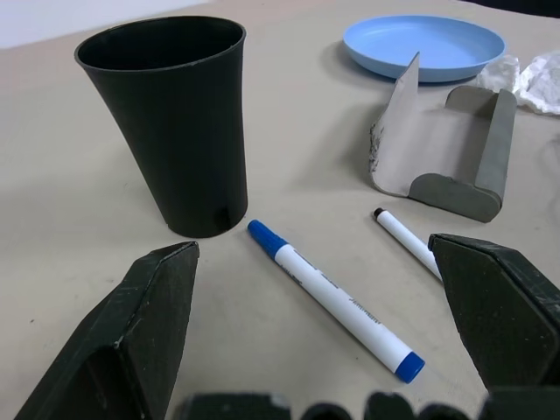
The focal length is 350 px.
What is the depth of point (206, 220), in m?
0.211
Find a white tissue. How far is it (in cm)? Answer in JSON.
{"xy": [535, 87], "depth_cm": 35.7}
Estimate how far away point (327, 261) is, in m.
0.209
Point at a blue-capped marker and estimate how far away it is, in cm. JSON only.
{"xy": [403, 362], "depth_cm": 15.1}
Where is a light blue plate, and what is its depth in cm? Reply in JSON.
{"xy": [456, 48], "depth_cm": 43.5}
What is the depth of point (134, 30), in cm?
18.5
